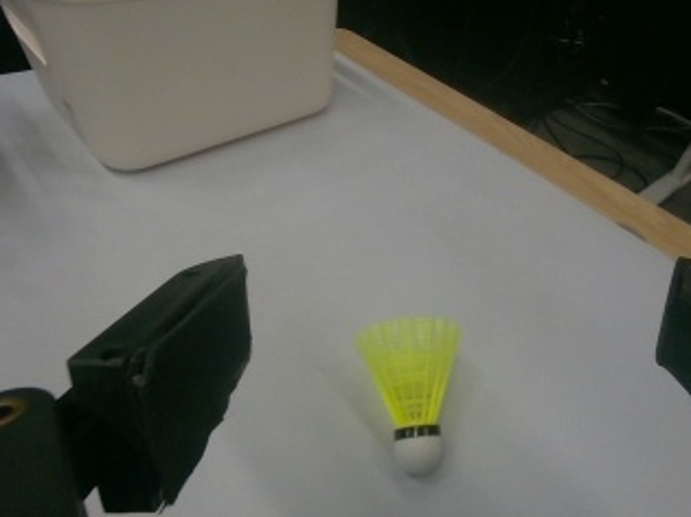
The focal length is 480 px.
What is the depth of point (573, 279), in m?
0.392
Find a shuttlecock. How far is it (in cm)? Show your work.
Position in the image: (406, 347)
Edges: (409, 318), (409, 472)
Apparent size = 472 - 318 = 154 px
True size: about 8.2 cm
Depth = focal length * true size / apparent size = 480 * 8.2 / 154 = 25.6 cm
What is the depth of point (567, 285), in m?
0.385
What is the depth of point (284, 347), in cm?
31.4
